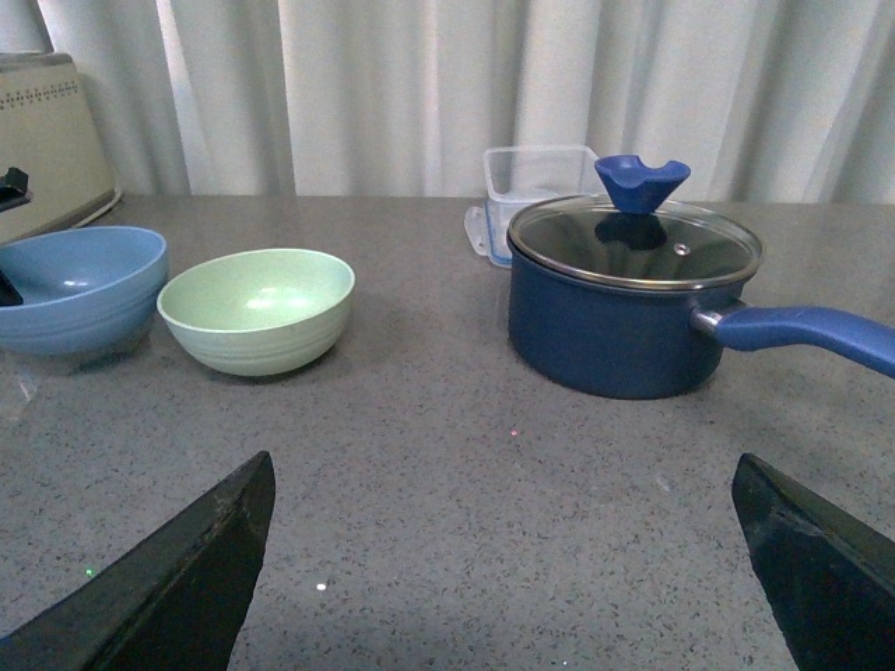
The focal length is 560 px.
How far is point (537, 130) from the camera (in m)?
0.709
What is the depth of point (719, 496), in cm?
29.8
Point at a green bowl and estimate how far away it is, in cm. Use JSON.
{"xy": [262, 311], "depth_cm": 44.7}
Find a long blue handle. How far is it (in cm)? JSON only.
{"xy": [750, 329], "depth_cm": 30.0}
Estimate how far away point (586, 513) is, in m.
0.288
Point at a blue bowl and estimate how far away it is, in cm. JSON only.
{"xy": [76, 299], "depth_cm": 33.9}
